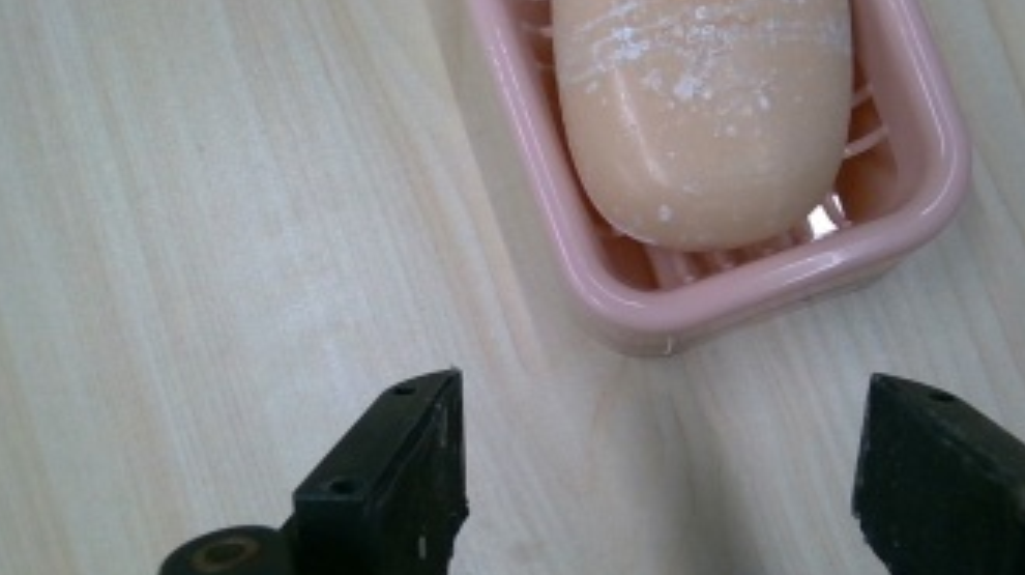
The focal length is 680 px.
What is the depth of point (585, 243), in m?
0.135
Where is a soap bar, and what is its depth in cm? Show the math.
Location: (703, 79)
Endpoints: (563, 121), (846, 121)
Span in pixels = 846 - 563 = 283 px
True span: about 5.4 cm
Depth = focal length * true span / span in pixels = 680 * 5.4 / 283 = 13.0 cm
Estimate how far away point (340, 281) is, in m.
0.171
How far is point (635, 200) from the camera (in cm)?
13.0
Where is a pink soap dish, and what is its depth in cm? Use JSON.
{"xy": [663, 296], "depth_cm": 13.4}
